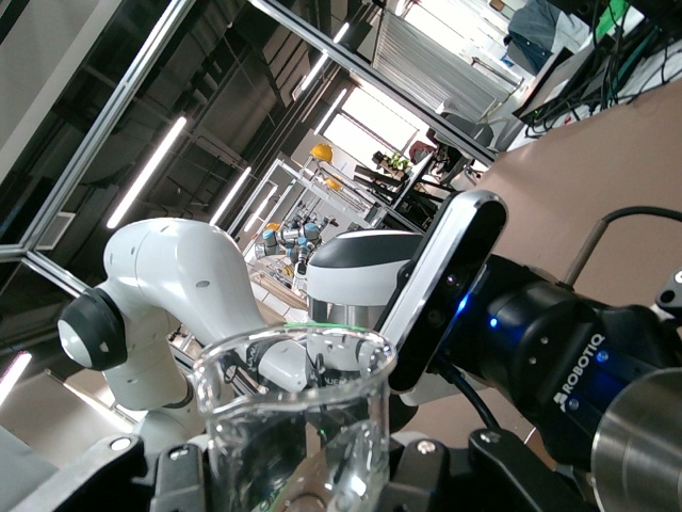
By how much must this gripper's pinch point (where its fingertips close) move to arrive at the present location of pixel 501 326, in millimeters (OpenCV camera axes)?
(86, -27, 32)

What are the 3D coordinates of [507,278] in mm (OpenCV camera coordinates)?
(83, 11, 207)

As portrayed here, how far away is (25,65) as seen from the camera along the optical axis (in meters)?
2.19

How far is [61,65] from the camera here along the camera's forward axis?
2332mm

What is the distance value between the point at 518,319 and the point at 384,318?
0.212 ft

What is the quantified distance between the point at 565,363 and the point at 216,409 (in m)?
0.15

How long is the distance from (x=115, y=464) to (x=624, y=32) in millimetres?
1184

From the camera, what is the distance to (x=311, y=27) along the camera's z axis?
131.7cm

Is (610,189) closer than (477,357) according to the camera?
No

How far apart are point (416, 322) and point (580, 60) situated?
115.5cm

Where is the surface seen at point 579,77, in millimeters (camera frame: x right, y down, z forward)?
(574, -439, 993)

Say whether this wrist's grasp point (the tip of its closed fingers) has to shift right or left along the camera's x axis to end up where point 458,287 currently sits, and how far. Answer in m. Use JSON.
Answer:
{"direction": "right", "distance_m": 0.062}

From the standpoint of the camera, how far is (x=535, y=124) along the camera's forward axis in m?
1.15

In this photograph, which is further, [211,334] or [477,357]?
[211,334]

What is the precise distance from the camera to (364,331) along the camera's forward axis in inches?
5.03

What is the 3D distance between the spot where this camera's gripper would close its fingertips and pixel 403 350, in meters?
0.05

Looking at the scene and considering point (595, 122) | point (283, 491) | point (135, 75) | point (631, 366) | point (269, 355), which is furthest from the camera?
point (135, 75)

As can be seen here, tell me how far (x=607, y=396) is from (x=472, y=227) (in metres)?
0.09

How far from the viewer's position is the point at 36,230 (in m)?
1.36

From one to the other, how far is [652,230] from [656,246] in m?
0.03

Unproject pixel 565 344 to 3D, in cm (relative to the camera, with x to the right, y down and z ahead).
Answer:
(9.9, 3.9, 18.3)

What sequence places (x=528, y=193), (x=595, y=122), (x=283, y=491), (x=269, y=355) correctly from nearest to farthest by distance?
1. (x=283, y=491)
2. (x=269, y=355)
3. (x=595, y=122)
4. (x=528, y=193)

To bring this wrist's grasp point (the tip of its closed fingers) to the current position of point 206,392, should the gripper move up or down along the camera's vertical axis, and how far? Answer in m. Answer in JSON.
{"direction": "up", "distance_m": 0.025}

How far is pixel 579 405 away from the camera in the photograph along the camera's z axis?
0.18 m

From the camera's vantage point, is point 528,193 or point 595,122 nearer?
point 595,122

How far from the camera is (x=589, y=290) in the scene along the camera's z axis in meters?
0.51

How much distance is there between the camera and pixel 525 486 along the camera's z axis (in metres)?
0.09
